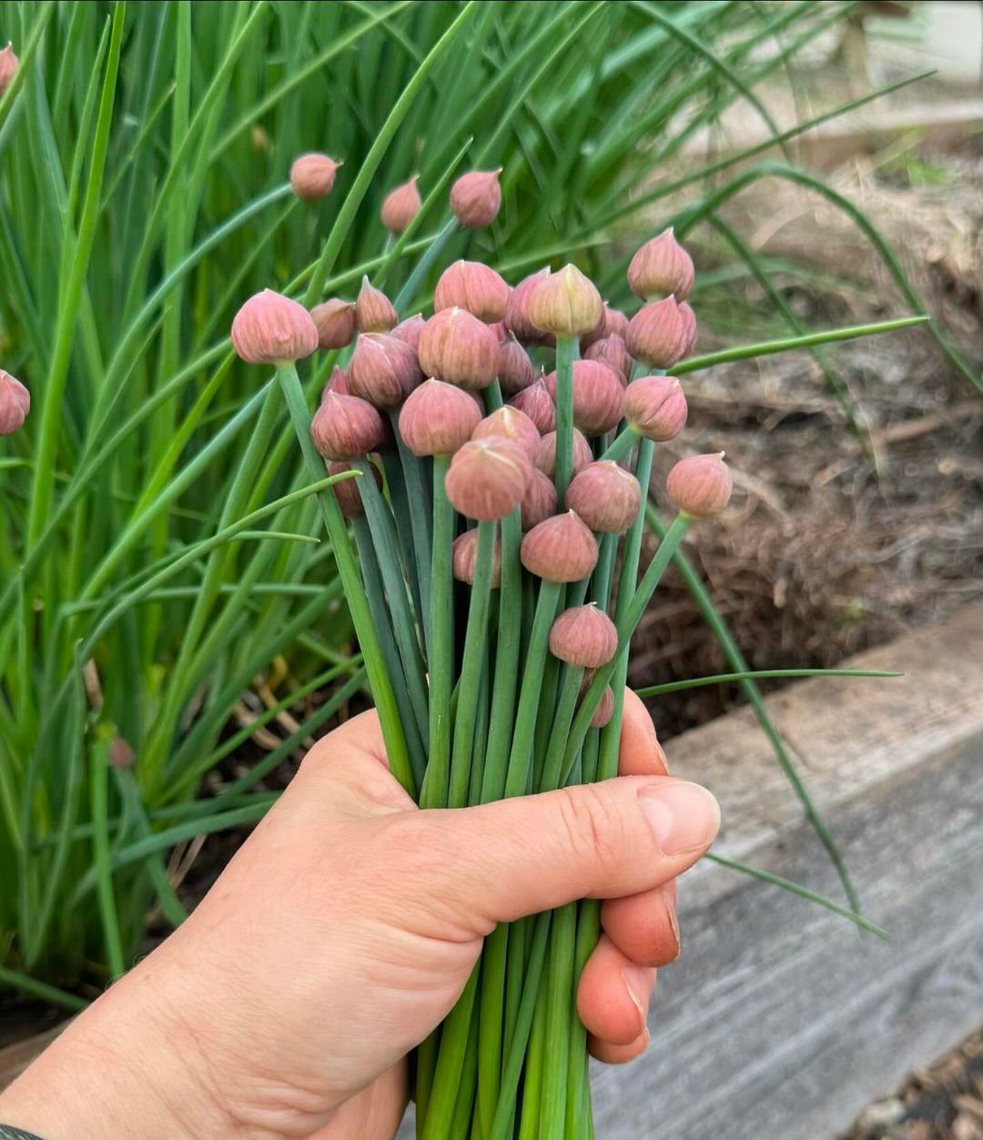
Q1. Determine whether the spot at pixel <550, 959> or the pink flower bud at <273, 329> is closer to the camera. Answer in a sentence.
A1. Measured from the camera, the closer of the spot at pixel <550, 959> and the pink flower bud at <273, 329> is the pink flower bud at <273, 329>.

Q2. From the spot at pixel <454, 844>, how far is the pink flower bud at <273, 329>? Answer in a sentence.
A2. Between the spot at pixel <454, 844> and the pink flower bud at <273, 329>, the distance is 5.0 inches.

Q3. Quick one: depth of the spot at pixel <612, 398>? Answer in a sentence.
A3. The distance from the camera to the spot at pixel <612, 398> is 13.5 inches.

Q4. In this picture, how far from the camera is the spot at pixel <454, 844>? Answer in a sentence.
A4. In this image, the depth of the spot at pixel <454, 844> is roughly 14.2 inches.

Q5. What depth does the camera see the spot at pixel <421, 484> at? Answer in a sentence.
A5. The spot at pixel <421, 484> lies at roughly 13.7 inches from the camera.

